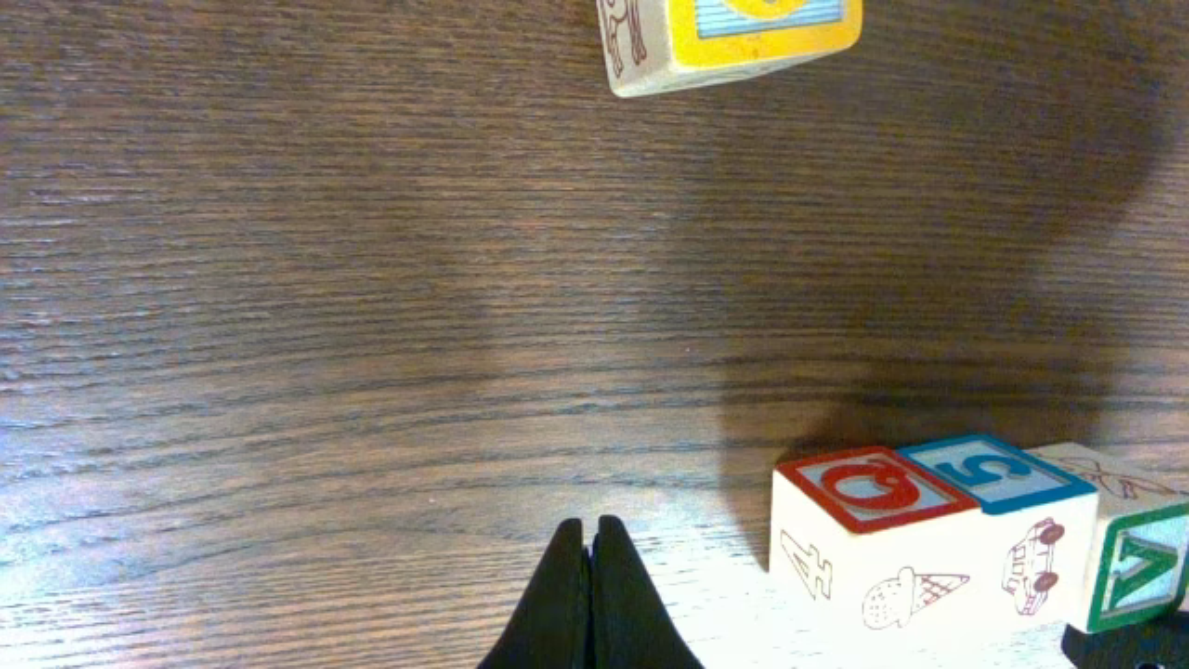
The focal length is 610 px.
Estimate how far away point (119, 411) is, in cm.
10.1
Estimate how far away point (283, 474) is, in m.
0.110
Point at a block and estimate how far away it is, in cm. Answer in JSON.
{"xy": [679, 43], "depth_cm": 8.1}
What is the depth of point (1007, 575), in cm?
12.3
